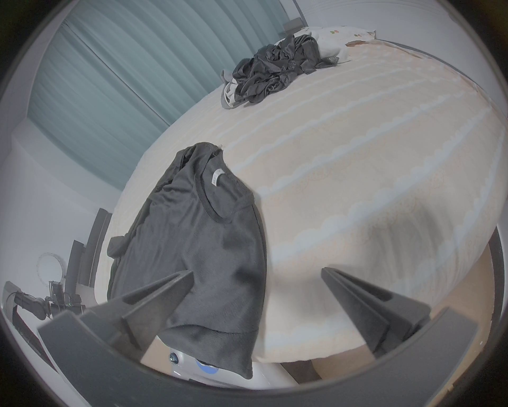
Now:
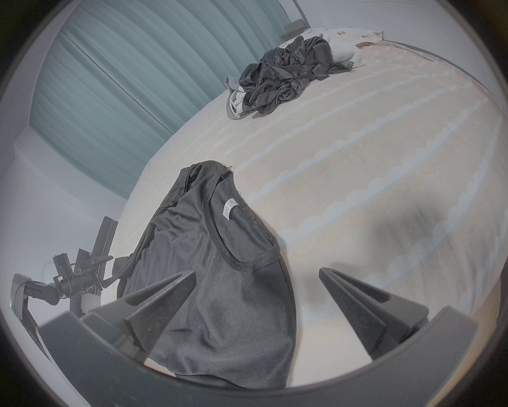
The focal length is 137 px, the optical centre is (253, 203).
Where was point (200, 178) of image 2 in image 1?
[194, 157]
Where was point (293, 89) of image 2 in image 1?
[281, 81]
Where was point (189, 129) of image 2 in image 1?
[185, 120]
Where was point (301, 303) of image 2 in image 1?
[271, 244]
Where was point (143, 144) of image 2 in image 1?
[139, 135]
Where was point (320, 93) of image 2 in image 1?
[304, 84]
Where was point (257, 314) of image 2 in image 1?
[233, 256]
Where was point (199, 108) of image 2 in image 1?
[196, 101]
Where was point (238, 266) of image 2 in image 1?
[221, 221]
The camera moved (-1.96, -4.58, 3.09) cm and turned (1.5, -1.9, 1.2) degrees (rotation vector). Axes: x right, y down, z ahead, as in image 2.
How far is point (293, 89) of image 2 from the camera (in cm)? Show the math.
In image 1: (281, 81)
Lens distortion: too large to triangulate
Depth by eye ≈ 27.6 cm
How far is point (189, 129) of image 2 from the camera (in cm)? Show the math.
In image 1: (185, 120)
Lens distortion: too large to triangulate
Depth by eye ≈ 75.1 cm
